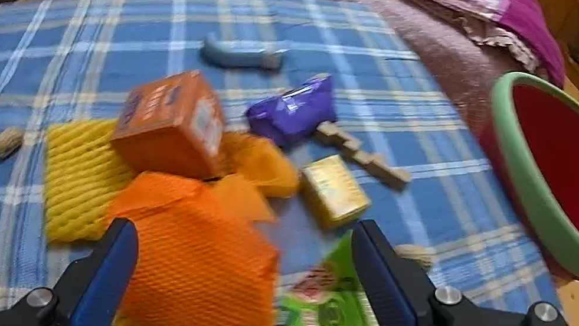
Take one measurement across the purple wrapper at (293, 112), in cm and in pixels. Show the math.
Physical size ≈ 3.6 cm
Endpoints: (285, 92), (305, 140)
Size in the image = √((305 - 285)² + (140 - 92)²) = 52 px
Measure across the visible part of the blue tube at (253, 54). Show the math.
Physical size ≈ 7.0 cm
Endpoints: (200, 50), (283, 57)
Size in the image = √((283 - 200)² + (57 - 50)²) = 83 px
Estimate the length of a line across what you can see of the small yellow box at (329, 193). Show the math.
Physical size ≈ 3.4 cm
Endpoints: (308, 207), (354, 177)
Size in the image = √((354 - 308)² + (207 - 177)²) = 55 px
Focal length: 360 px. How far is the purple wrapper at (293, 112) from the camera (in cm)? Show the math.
Distance = focal length · physical size / size in the image = 360 · 3.6 / 52 = 24.9 cm
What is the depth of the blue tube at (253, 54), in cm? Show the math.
Distance = focal length · physical size / size in the image = 360 · 7.0 / 83 = 30.4 cm
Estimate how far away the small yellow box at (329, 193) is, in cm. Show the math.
Distance = focal length · physical size / size in the image = 360 · 3.4 / 55 = 22.3 cm
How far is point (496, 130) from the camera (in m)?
0.264
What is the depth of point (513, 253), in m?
0.208
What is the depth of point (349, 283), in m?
0.175
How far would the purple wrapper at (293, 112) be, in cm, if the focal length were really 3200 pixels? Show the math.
Distance = focal length · physical size / size in the image = 3200 · 3.6 / 52 = 221.5 cm
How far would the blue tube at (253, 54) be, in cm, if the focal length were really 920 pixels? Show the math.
Distance = focal length · physical size / size in the image = 920 · 7.0 / 83 = 77.6 cm
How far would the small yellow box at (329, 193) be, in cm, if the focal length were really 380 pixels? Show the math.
Distance = focal length · physical size / size in the image = 380 · 3.4 / 55 = 23.5 cm
